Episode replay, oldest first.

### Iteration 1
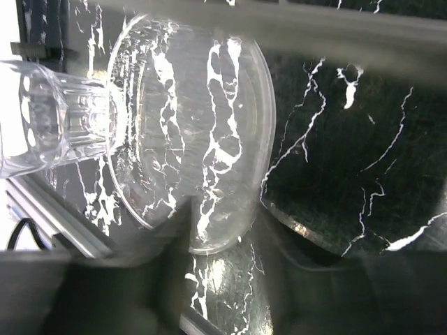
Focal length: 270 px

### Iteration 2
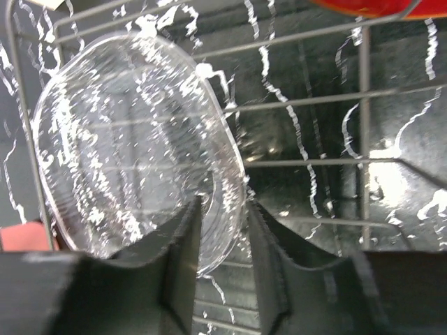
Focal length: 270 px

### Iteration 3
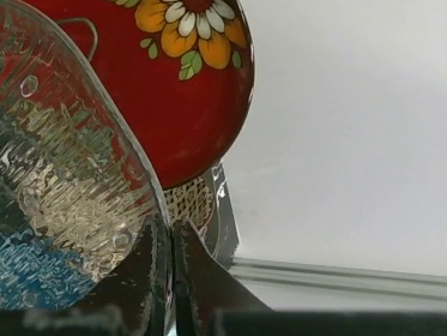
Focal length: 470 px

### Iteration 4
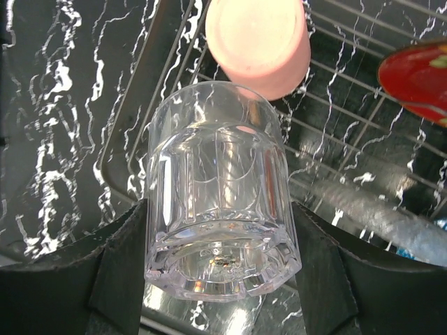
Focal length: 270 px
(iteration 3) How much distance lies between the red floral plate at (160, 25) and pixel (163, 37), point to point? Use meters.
0.007

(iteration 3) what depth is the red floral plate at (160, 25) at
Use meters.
0.265

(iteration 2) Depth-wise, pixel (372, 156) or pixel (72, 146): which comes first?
pixel (372, 156)

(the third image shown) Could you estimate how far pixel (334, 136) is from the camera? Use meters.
0.623

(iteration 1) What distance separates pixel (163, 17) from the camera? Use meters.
0.184

